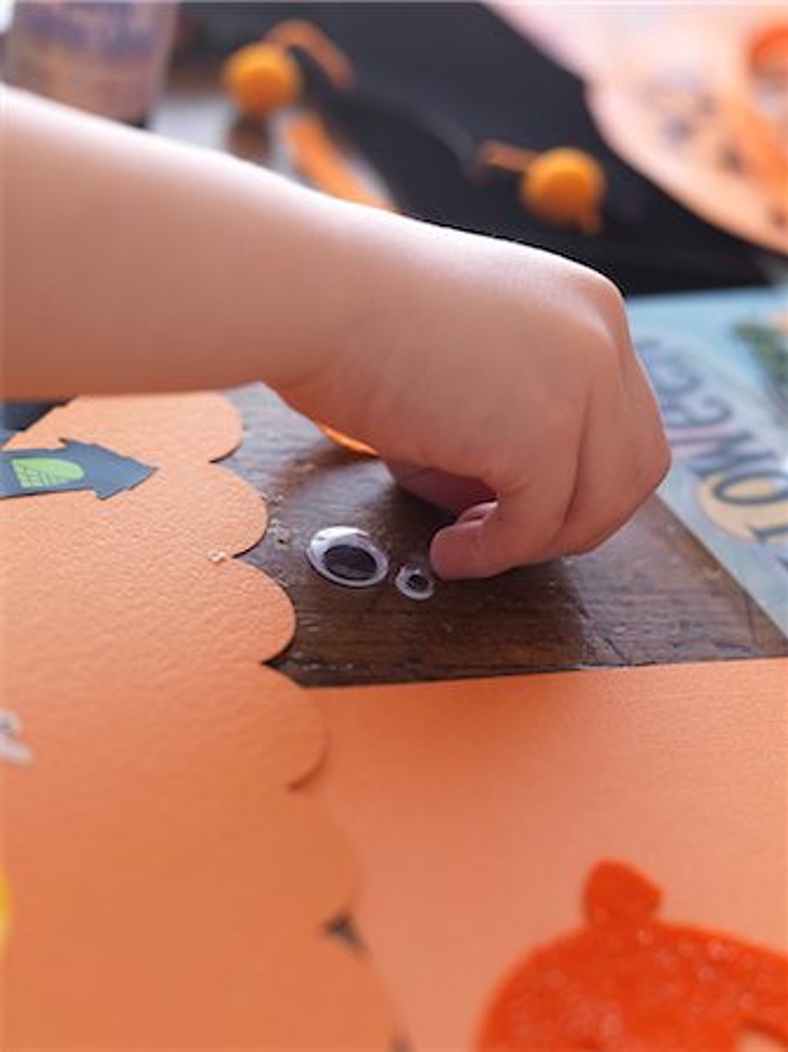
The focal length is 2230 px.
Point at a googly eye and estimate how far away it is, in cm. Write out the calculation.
Pixel: (347, 557)
Opposite edges: (309, 543), (386, 573)
Span in pixels = √((386 − 309)² + (573 − 543)²) = 83 px
True span ≈ 1.5 cm
Distance from the camera = focal length × true span ÷ span in pixels = 2230 × 1.5 ÷ 83 = 40.3 cm
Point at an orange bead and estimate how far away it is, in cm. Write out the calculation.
Pixel: (564, 188)
Opposite edges: (531, 162), (599, 216)
Span in pixels = √((599 − 531)² + (216 − 162)²) = 87 px
True span ≈ 2.2 cm
Distance from the camera = focal length × true span ÷ span in pixels = 2230 × 2.2 ÷ 87 = 56.4 cm
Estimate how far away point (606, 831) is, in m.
0.366
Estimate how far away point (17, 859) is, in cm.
33.7
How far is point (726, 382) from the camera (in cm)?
50.3
